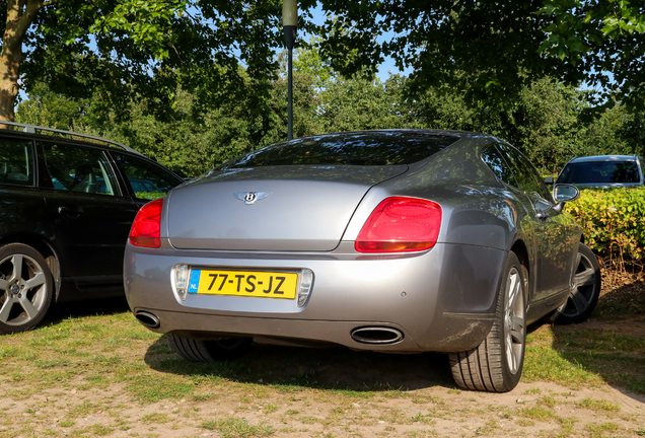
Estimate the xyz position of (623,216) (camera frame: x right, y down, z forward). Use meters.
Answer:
(3.21, -0.03, 6.78)

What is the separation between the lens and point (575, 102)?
41188 millimetres

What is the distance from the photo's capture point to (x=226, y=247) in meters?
3.19

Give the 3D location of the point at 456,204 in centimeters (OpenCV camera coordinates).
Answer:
(66, -7, 313)

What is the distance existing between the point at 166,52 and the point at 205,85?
5.48 m

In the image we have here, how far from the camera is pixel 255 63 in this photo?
56.1ft

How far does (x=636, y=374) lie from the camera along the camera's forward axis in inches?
155

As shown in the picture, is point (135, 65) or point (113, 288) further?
point (135, 65)

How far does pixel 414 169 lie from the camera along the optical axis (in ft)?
10.8

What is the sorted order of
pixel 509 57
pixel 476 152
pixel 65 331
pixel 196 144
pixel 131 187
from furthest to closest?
pixel 196 144
pixel 509 57
pixel 131 187
pixel 65 331
pixel 476 152

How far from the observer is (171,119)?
59.9 ft

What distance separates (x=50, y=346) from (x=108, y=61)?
13510mm

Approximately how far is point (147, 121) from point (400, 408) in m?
46.2

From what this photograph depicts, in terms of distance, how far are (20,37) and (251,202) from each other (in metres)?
11.4

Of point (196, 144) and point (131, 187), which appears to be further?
point (196, 144)

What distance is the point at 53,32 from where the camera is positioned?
43.9ft

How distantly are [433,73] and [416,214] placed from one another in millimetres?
10449

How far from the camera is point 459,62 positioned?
1245 centimetres

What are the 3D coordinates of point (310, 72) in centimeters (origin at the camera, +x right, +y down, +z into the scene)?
(-94, -1183, 5125)

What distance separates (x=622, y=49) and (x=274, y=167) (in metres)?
8.86

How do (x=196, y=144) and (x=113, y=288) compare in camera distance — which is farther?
(x=196, y=144)

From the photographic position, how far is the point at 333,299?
291 cm

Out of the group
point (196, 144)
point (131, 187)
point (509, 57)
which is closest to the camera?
point (131, 187)
